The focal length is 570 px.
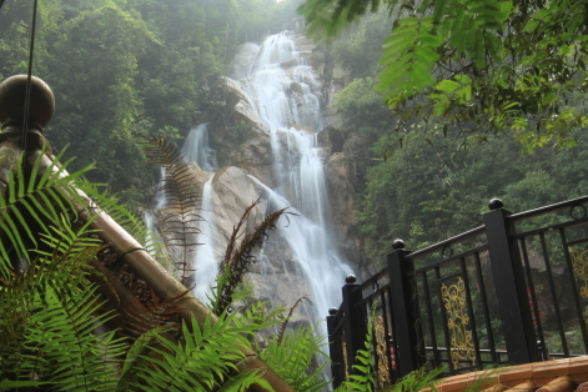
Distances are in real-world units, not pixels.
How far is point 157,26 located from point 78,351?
2551 cm

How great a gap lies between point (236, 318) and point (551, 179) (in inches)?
785

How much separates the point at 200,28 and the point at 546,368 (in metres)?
24.4

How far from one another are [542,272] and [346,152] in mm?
8233

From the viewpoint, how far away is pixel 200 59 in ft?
79.2

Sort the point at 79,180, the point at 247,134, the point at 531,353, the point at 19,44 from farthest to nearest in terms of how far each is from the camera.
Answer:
the point at 247,134
the point at 19,44
the point at 531,353
the point at 79,180

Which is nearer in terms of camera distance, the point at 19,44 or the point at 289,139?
the point at 19,44

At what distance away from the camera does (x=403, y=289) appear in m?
4.86

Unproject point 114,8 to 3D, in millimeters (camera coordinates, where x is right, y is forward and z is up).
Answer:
(-6169, 18748, 6369)

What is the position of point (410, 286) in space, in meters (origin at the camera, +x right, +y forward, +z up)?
(0.92, 4.92, -0.76)

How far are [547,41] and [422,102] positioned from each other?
61.5 inches

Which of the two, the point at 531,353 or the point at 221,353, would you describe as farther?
the point at 531,353

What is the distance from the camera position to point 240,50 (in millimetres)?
27771

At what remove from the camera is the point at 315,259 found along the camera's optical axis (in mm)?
18863

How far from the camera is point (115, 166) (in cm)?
1772

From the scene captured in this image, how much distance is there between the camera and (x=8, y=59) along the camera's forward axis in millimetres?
17278

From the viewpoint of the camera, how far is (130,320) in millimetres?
917

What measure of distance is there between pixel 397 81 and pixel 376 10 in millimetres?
266

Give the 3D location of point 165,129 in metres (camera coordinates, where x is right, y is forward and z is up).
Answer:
(-4.85, 20.63, 2.46)

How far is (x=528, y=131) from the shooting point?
5.41 m

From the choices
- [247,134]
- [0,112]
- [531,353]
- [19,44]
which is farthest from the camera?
[247,134]

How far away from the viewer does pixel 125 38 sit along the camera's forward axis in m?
19.0
